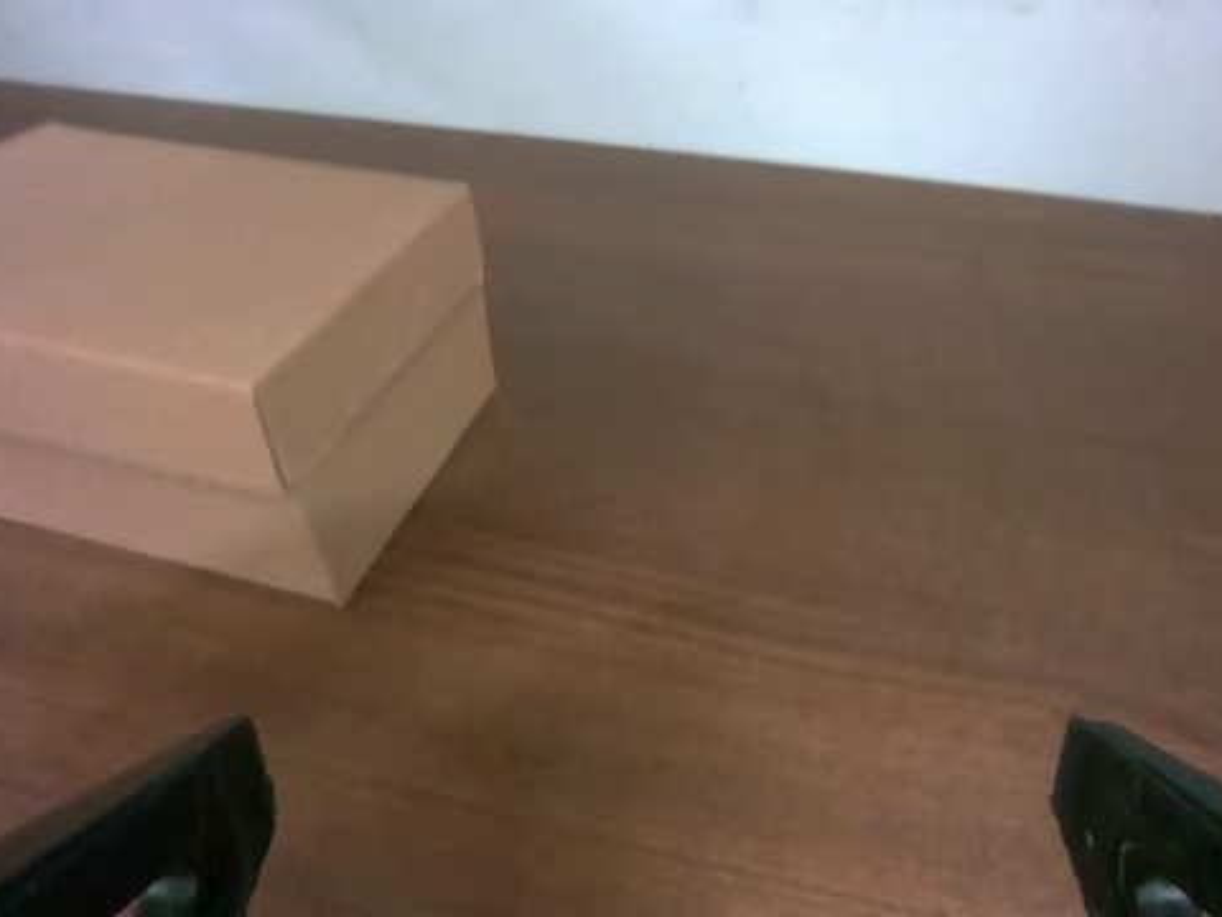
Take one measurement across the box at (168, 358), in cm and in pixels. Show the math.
Physical span ≈ 16.0 cm
Opposite edges: (140, 551), (199, 147)
Span in the image = √((199 − 140)² + (551 − 147)²) = 408 px
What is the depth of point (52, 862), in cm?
6.2
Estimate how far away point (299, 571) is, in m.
0.287
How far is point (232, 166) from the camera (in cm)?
32.2
